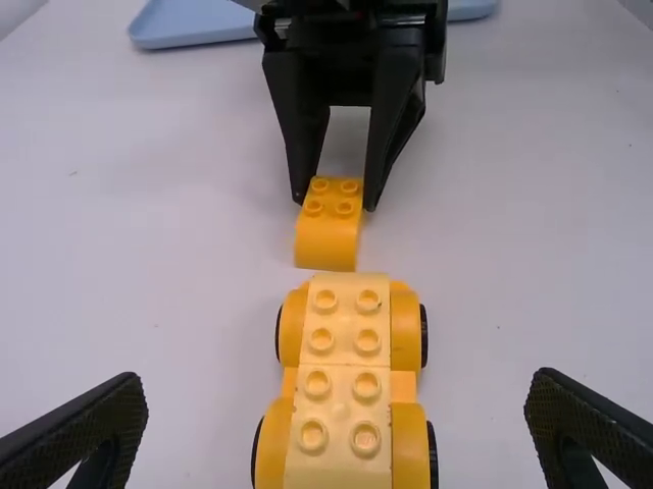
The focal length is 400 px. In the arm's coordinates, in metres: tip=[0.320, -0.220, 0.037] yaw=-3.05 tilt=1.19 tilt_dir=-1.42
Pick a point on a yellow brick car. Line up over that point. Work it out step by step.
Yellow brick car: at (345, 427)
Going straight down, the gripper lands at: (354, 436)
Gap right in the picture ≈ -0.003 m
Gap up in the picture ≈ 0.002 m
Picture right, in the arm's axes = (cos(yaw), sin(yaw)) = (cos(-3.05), sin(-3.05)) = (-0.996, -0.091)
Picture up, in the arm's axes = (-sin(yaw), cos(yaw)) = (0.091, -0.996)
Move = gap right × picture right + gap up × picture up = -0.003 × (-0.996, -0.091) + 0.002 × (0.091, -0.996) = (0.003, -0.002) m
Goal = tip + move = (0.320, -0.220) + (0.003, -0.002) = (0.323, -0.222) m
Distance to move = √(0.003² + (-0.002)²) = 0.004 m
Lined up to begin with (within 0.02 m)? 0.004 < 0.02, so yes
